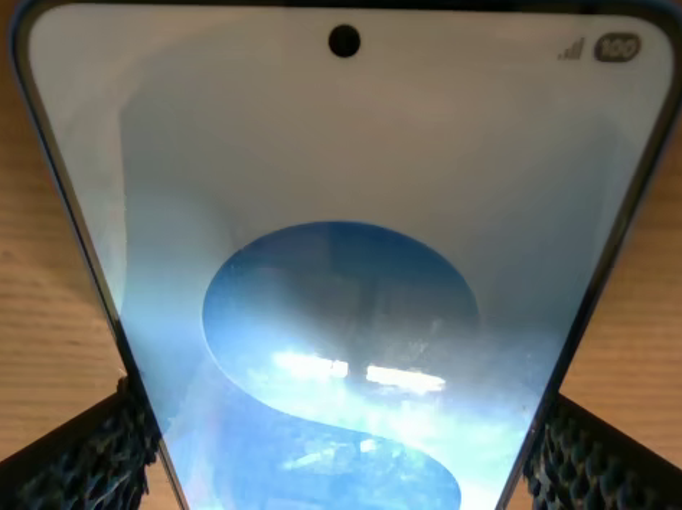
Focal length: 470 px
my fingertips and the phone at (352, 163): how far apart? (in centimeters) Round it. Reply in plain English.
From the fingertips, the distance to the phone at (352, 163) comes to 5 centimeters.
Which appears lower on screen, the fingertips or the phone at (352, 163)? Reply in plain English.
The fingertips are lower in the photo.
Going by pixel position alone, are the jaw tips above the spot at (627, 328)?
No.
